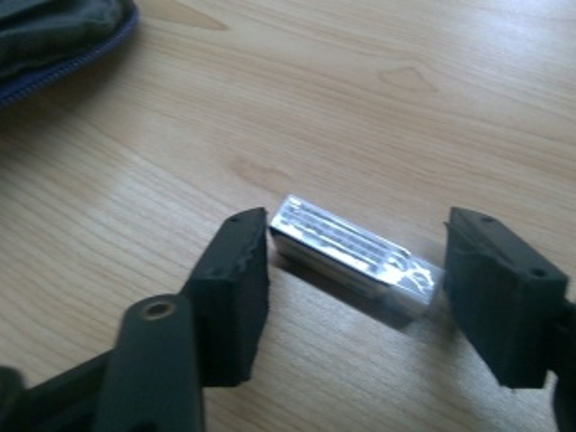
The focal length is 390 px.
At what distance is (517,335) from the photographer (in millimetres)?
64

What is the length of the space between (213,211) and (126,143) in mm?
41

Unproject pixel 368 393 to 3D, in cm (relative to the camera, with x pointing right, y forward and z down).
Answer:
(2.0, 9.5, 4.4)

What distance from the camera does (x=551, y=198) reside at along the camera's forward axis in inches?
4.40

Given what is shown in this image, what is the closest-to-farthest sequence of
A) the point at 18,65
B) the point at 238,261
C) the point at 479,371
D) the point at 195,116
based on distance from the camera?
the point at 238,261, the point at 479,371, the point at 18,65, the point at 195,116

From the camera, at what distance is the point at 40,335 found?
109 millimetres

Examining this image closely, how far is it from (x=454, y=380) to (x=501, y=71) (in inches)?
4.28

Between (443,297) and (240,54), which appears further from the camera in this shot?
(240,54)

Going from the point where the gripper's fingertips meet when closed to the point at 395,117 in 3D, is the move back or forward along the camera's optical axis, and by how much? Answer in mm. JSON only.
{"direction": "forward", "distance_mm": 19}

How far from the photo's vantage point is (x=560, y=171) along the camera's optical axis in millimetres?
115

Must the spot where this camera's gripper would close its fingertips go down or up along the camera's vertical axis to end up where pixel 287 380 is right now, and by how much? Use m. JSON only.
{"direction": "down", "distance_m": 0.035}

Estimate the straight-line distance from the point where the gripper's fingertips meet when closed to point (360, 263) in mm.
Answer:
20

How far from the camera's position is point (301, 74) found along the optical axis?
0.14 m

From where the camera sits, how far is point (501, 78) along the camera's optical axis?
5.25 inches

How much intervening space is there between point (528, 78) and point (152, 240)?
0.14 metres

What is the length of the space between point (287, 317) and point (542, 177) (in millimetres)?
89

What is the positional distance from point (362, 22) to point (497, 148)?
2.88 inches

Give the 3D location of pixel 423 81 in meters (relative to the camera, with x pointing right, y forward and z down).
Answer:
(0.049, 0.136, -0.048)

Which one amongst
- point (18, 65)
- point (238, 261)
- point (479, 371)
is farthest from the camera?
point (18, 65)

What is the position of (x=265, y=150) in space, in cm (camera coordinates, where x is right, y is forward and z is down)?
(-0.7, 12.9, -2.1)

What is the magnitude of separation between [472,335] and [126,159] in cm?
11.4

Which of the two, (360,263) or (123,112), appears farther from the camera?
(123,112)

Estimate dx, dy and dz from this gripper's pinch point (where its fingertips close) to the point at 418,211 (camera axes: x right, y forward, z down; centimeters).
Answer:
(2.0, 0.3, -0.8)

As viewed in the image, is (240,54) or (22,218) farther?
(240,54)

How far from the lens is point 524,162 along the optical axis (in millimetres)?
118

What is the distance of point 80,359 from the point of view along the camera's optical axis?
0.346 feet

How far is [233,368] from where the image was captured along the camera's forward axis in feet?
0.23
